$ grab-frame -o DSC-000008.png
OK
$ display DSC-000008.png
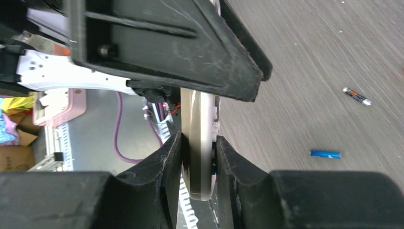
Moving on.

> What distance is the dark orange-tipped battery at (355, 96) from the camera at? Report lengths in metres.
Roughly 0.325 m
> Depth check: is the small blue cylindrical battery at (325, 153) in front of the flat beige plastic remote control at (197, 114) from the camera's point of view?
No
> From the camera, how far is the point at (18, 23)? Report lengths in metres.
Roughly 0.182 m
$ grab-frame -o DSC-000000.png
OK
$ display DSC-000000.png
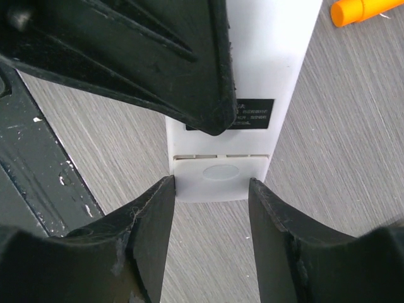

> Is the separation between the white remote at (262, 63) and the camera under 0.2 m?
Yes
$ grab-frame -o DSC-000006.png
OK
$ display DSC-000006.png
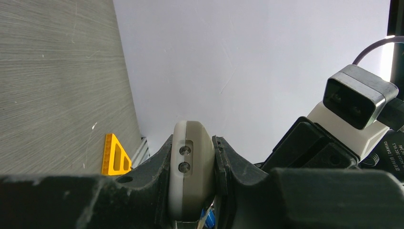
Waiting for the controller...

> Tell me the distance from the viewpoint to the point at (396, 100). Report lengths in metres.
Roughly 0.149 m
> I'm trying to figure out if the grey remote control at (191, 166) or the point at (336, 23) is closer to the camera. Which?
The grey remote control at (191, 166)
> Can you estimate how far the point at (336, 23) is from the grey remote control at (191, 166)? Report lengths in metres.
Roughly 0.857 m
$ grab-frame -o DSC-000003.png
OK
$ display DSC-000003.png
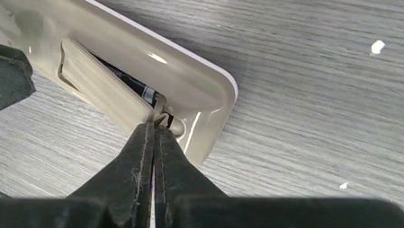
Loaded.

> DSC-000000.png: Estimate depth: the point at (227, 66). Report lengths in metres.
Roughly 0.085 m
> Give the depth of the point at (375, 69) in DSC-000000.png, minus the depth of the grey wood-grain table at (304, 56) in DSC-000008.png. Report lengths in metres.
-0.079 m
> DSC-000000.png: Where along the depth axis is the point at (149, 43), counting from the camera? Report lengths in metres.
Roughly 0.077 m
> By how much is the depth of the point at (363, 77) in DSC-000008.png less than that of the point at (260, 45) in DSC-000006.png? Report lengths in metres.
0.386 m
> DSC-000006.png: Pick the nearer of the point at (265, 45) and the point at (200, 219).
The point at (200, 219)
